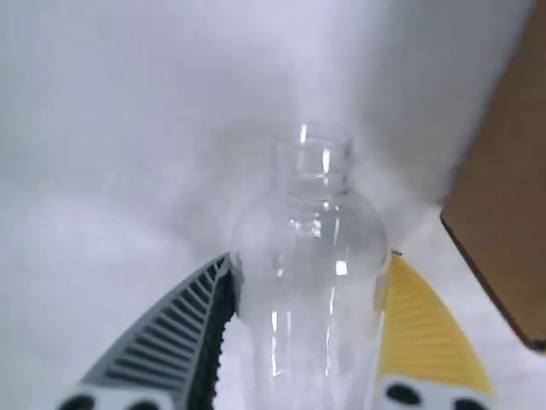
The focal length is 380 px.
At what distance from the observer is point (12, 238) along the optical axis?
0.12 metres

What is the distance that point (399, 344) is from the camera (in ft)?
0.29

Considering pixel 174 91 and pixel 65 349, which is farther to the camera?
pixel 65 349

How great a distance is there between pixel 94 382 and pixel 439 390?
69 mm

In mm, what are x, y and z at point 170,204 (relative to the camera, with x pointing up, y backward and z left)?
(0, -119, 32)

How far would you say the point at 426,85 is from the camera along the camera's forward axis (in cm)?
10.5

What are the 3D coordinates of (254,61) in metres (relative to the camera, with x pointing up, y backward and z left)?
(0.038, -0.100, 0.005)

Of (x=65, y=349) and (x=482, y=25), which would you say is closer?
(x=482, y=25)

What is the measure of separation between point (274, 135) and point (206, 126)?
0.02 metres

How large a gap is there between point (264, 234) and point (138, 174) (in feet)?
0.14

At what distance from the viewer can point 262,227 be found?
0.391ft

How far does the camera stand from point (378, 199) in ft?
0.40

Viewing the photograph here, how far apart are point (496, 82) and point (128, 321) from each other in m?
0.14

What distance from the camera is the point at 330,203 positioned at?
118mm

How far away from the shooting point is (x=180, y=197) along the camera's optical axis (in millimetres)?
118

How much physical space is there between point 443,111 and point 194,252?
0.09m

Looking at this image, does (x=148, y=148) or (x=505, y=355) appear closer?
(x=148, y=148)

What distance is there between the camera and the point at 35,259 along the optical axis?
0.415 feet

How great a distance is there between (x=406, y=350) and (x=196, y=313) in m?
0.05

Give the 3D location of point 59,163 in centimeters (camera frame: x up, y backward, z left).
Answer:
(1.2, -11.1, 6.2)

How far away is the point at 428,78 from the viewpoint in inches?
4.10
